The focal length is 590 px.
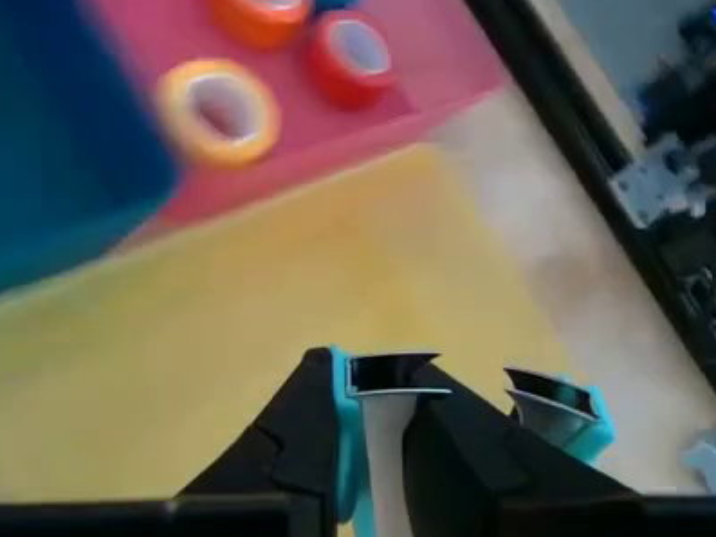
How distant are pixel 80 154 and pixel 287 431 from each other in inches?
9.20

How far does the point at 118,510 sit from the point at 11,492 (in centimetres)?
21.0

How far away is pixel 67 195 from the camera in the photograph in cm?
25.3

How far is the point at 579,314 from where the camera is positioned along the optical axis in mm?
457

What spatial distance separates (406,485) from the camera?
8.9cm

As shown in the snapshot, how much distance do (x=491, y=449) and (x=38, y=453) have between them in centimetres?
20.2

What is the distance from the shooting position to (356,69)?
1.212 feet

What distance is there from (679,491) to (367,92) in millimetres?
363

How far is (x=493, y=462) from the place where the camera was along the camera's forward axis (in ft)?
0.216

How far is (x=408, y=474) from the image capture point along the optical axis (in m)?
0.087

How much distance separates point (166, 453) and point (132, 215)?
0.104 m

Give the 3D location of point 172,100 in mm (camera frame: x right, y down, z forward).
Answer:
(-91, -82, 276)

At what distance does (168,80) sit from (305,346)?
150mm

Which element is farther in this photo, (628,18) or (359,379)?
(628,18)

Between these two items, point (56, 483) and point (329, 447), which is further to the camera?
point (56, 483)

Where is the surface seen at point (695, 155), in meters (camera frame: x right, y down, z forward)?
(0.339, -0.114, 0.620)

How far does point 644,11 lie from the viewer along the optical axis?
2.918m

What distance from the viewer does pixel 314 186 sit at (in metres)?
0.257

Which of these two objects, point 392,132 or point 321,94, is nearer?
point 392,132

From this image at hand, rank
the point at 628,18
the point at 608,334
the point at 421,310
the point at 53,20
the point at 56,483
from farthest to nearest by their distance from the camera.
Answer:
the point at 628,18, the point at 608,334, the point at 421,310, the point at 53,20, the point at 56,483

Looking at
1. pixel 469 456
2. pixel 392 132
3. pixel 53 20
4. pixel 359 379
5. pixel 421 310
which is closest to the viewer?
pixel 469 456

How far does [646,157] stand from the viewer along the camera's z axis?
1.923 ft

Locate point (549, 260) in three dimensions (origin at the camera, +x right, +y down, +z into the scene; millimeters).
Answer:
(144, -6, 461)
